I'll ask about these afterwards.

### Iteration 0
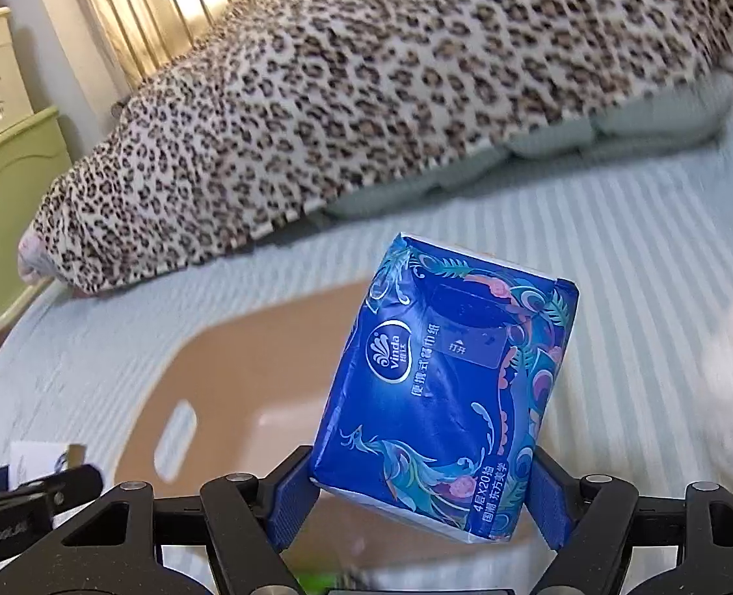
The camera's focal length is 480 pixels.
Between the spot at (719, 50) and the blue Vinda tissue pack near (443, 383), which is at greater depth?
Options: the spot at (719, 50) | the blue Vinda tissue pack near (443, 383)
the spot at (719, 50)


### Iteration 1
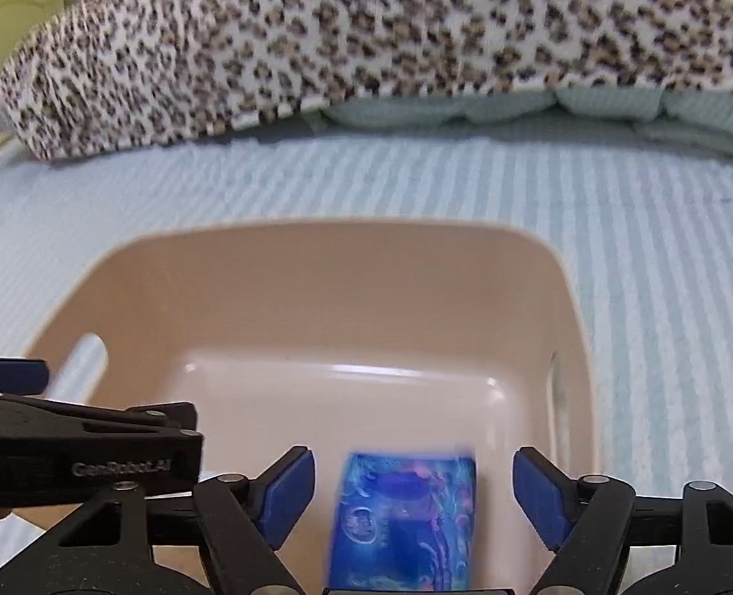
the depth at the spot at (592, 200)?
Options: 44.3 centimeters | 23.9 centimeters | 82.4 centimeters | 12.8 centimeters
44.3 centimeters

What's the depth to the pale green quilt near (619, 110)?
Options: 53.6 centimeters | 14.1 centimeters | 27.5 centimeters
53.6 centimeters

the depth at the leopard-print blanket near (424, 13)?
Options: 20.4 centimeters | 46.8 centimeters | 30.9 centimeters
46.8 centimeters


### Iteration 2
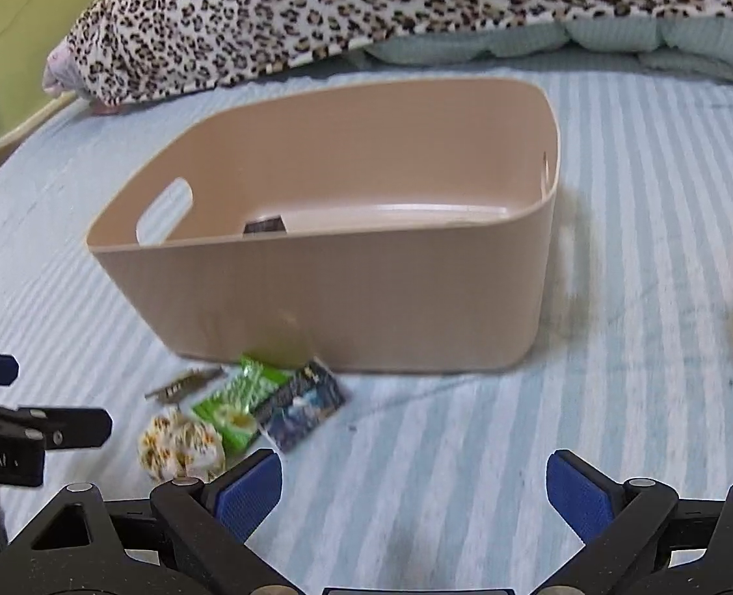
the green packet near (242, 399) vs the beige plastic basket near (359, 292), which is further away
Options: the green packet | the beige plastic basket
the green packet

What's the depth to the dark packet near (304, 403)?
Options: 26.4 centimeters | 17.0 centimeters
26.4 centimeters

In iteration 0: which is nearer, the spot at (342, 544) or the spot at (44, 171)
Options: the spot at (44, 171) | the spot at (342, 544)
the spot at (342, 544)

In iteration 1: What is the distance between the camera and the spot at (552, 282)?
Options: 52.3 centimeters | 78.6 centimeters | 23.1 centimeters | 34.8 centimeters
23.1 centimeters

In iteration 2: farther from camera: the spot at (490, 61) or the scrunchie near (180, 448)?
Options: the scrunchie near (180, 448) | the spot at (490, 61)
the spot at (490, 61)

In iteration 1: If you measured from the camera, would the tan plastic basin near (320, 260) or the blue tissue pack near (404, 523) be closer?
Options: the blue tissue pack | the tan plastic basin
the blue tissue pack

